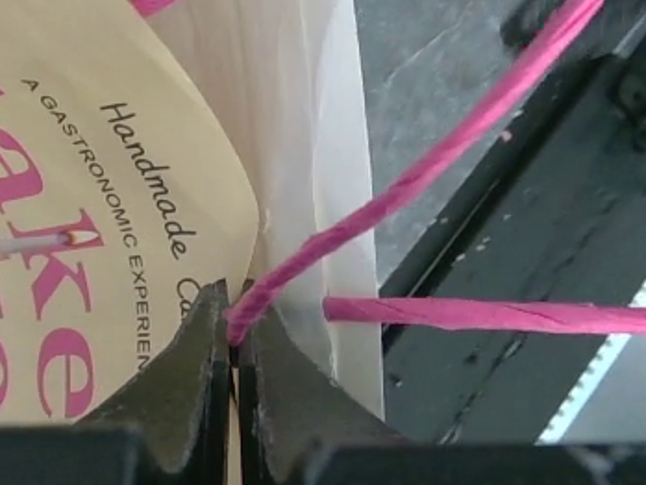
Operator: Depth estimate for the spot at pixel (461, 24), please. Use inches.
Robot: 17.0 inches
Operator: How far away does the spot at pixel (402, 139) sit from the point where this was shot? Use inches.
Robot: 16.4 inches
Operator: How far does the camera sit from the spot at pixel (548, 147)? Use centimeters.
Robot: 45.6 centimeters
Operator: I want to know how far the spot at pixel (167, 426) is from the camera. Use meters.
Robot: 0.079 meters
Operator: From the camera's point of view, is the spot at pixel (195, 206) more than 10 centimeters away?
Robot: Yes
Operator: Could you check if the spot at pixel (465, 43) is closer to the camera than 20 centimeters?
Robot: No
